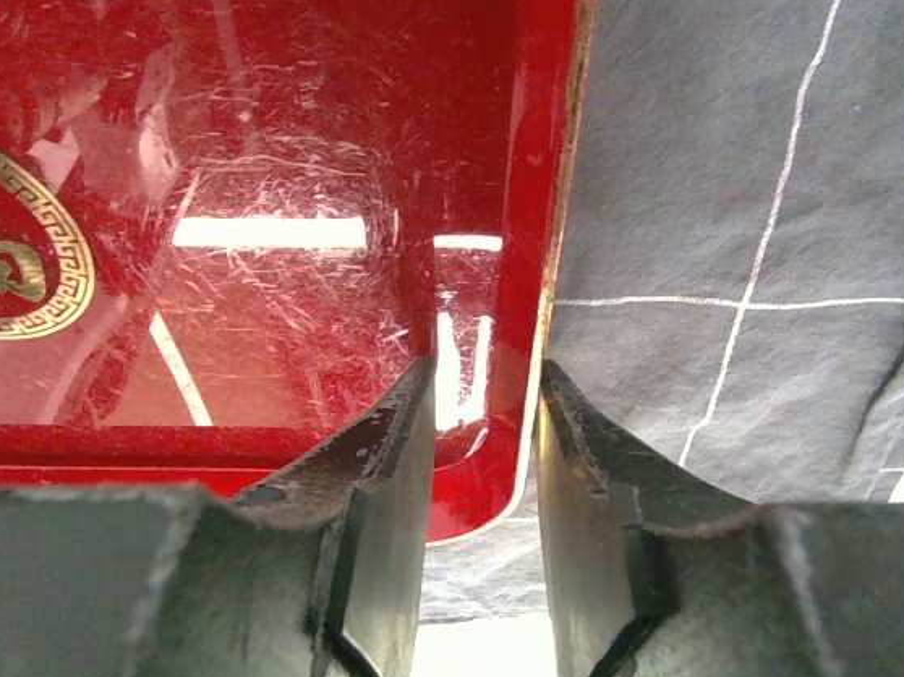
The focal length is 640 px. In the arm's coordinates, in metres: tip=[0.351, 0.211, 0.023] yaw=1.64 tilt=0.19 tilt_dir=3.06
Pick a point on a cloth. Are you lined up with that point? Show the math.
Cloth: pixel (746, 151)
Where the gripper would land: (482, 358)
Gap right in the image ~ 0.053 m
Gap up in the image ~ 0.050 m
Image right, in the arm's axes = (cos(yaw), sin(yaw)) = (cos(1.64), sin(1.64)) = (-0.069, 0.998)
Image up, in the arm's axes = (-sin(yaw), cos(yaw)) = (-0.998, -0.069)
Move = gap right * image right + gap up * image up = 0.053 * (-0.069, 0.998) + 0.050 * (-0.998, -0.069) = (-0.054, 0.049) m
New position = tip + move = (0.351, 0.211) + (-0.054, 0.049) = (0.297, 0.260) m
Distance to move = sqrt((-0.054)**2 + 0.049**2) = 0.073 m
Lined up (within 0.02 m)? 0.073 >= 0.02, so no
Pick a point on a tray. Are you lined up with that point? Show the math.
Tray: pixel (260, 151)
Where the gripper would land: (482, 358)
Gap right in the image ~ -0.041 m
Gap up in the image ~ 0.054 m
Image right, in the arm's axes = (cos(yaw), sin(yaw)) = (cos(1.64), sin(1.64)) = (-0.069, 0.998)
Image up, in the arm's axes = (-sin(yaw), cos(yaw)) = (-0.998, -0.069)
Move = gap right * image right + gap up * image up = -0.041 * (-0.069, 0.998) + 0.054 * (-0.998, -0.069) = (-0.051, -0.045) m
New position = tip + move = (0.351, 0.211) + (-0.051, -0.045) = (0.300, 0.166) m
Distance to move = sqrt((-0.051)**2 + (-0.045)**2) = 0.068 m
Lined up (within 0.02 m)? 0.068 >= 0.02, so no
